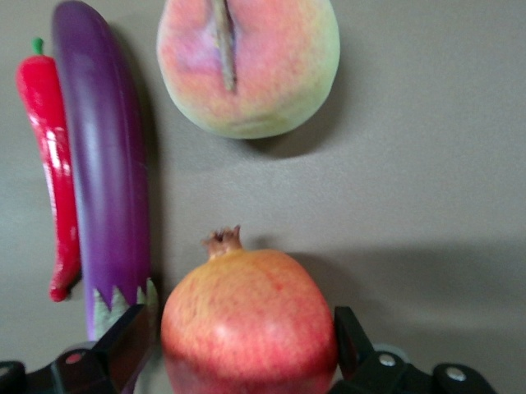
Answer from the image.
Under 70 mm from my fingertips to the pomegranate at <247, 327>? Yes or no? Yes
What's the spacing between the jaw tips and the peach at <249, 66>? 11.8 cm
